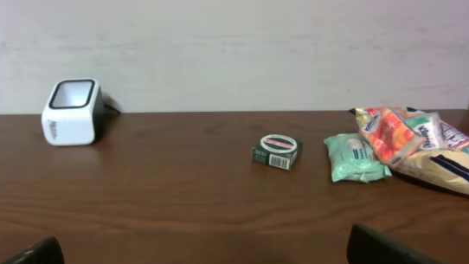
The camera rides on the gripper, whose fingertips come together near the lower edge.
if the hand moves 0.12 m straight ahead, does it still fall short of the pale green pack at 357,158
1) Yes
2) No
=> 1) Yes
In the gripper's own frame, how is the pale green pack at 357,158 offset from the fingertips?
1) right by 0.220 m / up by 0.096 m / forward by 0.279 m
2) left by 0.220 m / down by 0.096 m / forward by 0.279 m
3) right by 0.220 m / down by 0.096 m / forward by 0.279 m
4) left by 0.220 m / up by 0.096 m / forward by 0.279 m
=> 3) right by 0.220 m / down by 0.096 m / forward by 0.279 m
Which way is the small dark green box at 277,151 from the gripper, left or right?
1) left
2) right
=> 2) right
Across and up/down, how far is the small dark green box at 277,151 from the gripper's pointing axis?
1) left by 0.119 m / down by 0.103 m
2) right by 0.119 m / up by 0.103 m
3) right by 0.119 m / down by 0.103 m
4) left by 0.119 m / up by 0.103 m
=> 3) right by 0.119 m / down by 0.103 m
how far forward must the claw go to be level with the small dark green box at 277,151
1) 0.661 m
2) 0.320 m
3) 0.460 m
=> 2) 0.320 m
